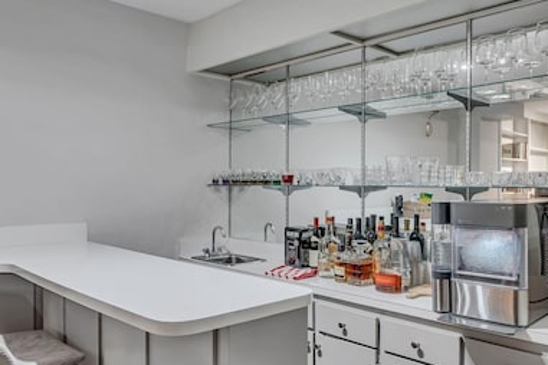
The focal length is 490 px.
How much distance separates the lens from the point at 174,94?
11.2 ft

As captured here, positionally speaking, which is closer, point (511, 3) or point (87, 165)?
point (511, 3)

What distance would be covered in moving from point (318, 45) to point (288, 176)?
81cm

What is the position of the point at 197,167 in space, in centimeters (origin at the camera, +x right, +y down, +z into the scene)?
(-55, -11, 353)

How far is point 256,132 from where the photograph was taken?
3.59 metres

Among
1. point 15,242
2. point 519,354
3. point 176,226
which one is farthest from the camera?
point 176,226

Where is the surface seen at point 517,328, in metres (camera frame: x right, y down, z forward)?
(0.83, 0.50, 1.67)

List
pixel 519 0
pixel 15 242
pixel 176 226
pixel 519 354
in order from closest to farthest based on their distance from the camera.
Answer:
pixel 519 354 < pixel 519 0 < pixel 15 242 < pixel 176 226

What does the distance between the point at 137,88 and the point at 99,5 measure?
54cm

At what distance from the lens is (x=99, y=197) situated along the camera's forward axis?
3.03 m

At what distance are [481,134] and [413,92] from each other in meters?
0.41

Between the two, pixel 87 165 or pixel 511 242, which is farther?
pixel 87 165

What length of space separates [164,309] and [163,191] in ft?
7.14

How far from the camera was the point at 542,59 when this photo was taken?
2101 millimetres

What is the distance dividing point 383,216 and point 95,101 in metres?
1.85

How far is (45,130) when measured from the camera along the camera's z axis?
2.81 meters

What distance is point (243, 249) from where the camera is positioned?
11.5 feet

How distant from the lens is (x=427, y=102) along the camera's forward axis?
2.54 meters

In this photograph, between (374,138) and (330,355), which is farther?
(374,138)

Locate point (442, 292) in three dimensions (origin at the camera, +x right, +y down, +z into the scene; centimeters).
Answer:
(63, 42, 184)

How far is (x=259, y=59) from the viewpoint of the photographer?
3.30 metres

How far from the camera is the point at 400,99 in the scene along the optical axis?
2.62m

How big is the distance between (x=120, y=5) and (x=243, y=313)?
2560 millimetres
